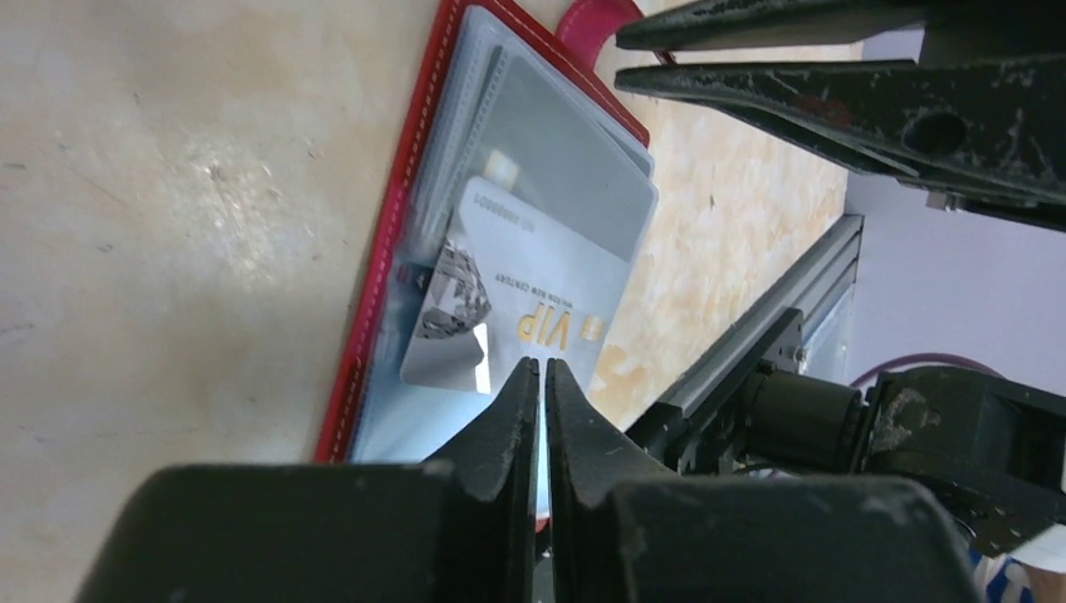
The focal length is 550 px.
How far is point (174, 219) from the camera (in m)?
0.099
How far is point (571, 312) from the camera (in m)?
0.177
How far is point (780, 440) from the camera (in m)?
0.318
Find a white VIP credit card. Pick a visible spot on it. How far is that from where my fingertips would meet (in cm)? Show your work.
Where the fingertips would meet: at (541, 372), depth: about 14.9 cm
White VIP credit card: at (527, 283), depth: about 15.7 cm
Ahead = object depth - fingertip depth = 15.7 - 14.9 = 0.8 cm
Right of the fingertips: about -0.4 cm
Down from the fingertips: about -2.5 cm
Distance = sqrt(ahead^2 + right^2 + down^2) = sqrt(0.8^2 + (-0.4)^2 + (-2.5)^2) = 2.7 cm
